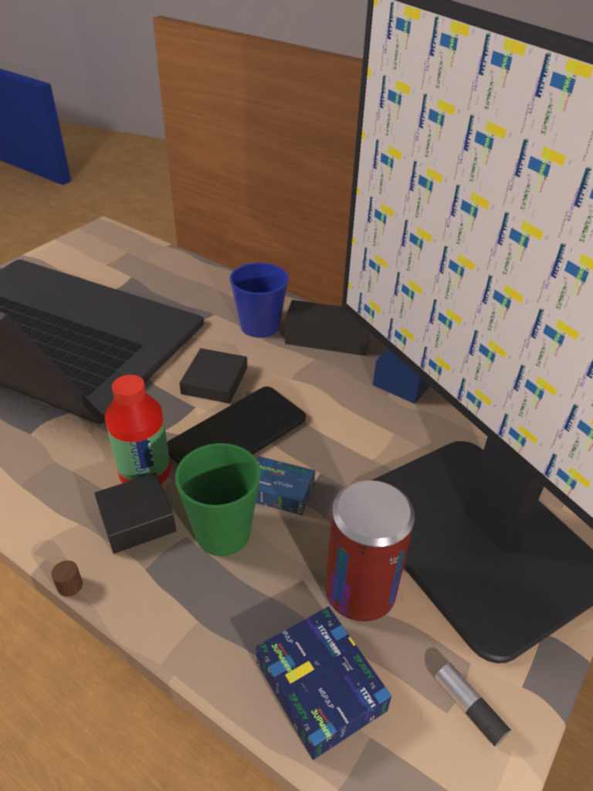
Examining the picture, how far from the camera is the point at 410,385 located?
0.781 m

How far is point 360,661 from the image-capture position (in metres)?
0.521

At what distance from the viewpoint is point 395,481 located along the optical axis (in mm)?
688

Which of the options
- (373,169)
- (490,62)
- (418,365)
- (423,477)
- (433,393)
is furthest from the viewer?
(433,393)

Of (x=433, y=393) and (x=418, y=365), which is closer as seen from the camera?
(x=418, y=365)

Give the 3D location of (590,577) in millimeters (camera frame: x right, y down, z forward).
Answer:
(275, 170, 607)

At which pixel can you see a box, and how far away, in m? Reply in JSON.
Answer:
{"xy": [214, 375], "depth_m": 0.794}

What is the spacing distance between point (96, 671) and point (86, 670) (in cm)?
1.9

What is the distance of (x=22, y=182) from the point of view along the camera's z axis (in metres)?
2.680

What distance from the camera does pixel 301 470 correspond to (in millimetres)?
679

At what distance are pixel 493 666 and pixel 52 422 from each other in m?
0.532

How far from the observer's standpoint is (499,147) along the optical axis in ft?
1.492

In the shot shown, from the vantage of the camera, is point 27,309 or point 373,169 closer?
point 373,169

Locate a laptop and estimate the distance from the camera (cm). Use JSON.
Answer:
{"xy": [80, 337], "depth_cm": 85.6}

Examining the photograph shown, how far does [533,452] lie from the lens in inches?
20.79

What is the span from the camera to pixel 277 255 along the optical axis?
3.932ft

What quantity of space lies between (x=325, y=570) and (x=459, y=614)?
5.02 inches

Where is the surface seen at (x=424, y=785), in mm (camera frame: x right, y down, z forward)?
(95, 289, 482)

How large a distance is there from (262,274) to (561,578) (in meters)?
0.530
